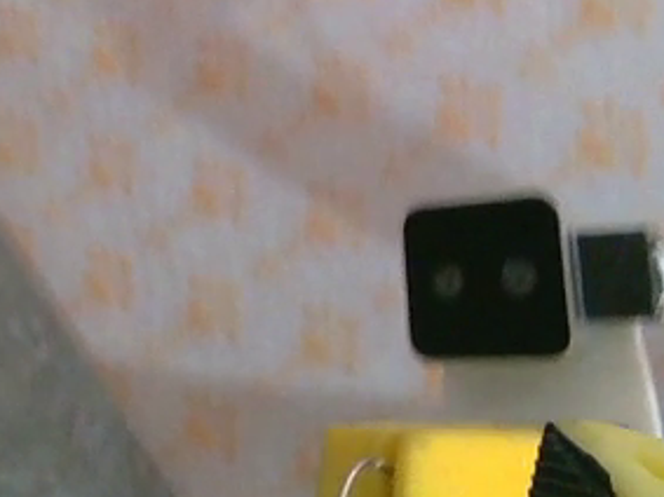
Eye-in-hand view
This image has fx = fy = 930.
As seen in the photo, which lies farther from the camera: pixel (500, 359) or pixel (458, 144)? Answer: pixel (458, 144)
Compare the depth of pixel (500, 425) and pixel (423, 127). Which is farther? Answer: pixel (423, 127)
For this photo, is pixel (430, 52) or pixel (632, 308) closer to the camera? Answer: pixel (632, 308)
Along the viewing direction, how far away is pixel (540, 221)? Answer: 9.5 inches
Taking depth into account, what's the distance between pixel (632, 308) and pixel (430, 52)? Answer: 17.9 inches
